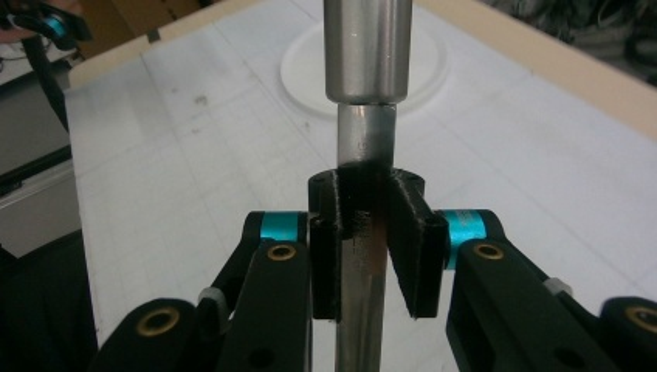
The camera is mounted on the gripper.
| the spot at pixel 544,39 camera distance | 16in |
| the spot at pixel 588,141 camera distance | 12in |
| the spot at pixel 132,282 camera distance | 12in |
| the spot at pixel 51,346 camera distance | 15in |
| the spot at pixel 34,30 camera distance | 12in |
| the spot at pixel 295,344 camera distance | 2in |
